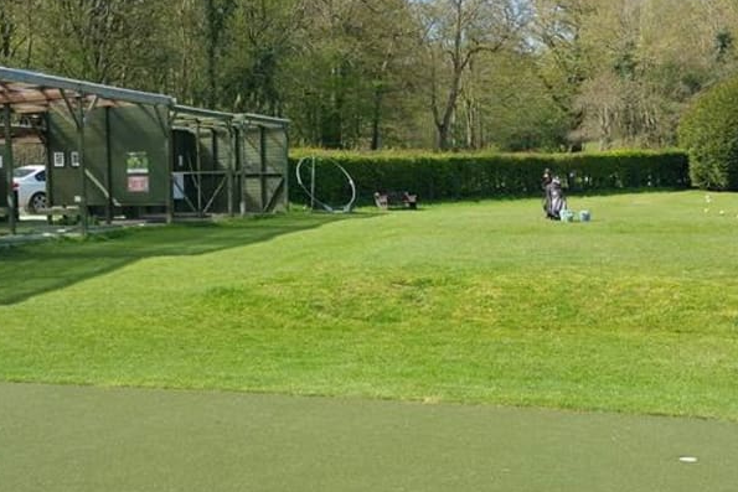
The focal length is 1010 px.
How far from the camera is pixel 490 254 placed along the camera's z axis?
14.0 metres

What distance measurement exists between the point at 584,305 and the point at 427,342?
84.1 inches

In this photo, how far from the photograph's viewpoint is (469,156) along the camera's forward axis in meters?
43.1

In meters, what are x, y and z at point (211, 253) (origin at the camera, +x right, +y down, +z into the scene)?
(-2.71, 0.13, 17.29)

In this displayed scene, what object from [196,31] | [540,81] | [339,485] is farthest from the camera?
[540,81]

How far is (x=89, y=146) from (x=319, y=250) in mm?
11360

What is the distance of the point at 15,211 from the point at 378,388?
54.6ft

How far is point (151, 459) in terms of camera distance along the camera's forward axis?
5.65 metres

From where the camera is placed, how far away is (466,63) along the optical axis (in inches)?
2220

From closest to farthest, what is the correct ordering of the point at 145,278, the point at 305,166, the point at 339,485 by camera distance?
the point at 339,485 → the point at 145,278 → the point at 305,166

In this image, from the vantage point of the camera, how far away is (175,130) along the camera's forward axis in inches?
1071

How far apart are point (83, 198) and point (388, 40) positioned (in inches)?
1269

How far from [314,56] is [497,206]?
15360 millimetres

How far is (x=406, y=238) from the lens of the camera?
17.0 m

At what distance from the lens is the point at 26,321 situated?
11.0 m

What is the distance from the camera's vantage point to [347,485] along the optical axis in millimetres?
5137

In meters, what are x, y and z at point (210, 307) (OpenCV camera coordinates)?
(-1.84, 0.72, 11.66)

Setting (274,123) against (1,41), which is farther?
(1,41)

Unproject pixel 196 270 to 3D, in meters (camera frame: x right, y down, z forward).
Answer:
(-2.50, 0.36, 14.59)

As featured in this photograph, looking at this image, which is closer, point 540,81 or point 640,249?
point 640,249

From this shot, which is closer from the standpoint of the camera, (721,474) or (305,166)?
(721,474)

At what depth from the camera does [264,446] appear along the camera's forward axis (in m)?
5.92

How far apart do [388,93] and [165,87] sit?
12998mm
